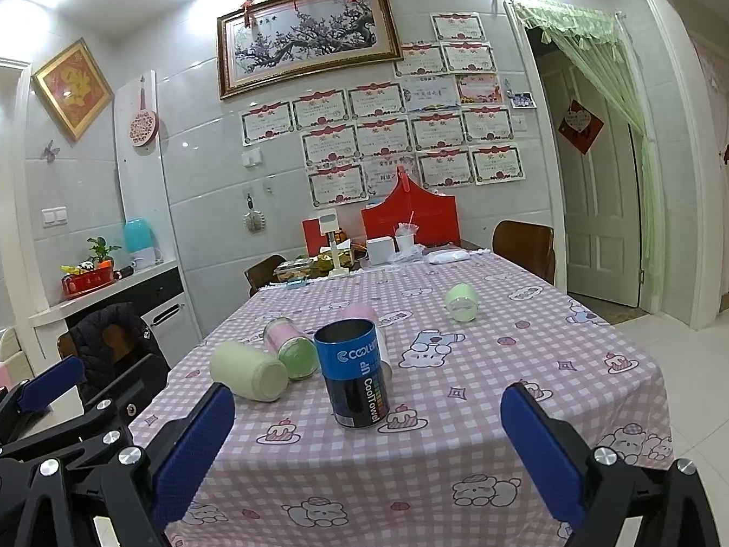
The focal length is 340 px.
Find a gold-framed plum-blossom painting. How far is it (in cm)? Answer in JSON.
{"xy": [315, 30], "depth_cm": 134.1}
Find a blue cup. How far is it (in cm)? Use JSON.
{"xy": [348, 348], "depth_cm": 32.1}
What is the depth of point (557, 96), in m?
1.954
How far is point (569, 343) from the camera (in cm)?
42.9
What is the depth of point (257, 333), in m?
0.717
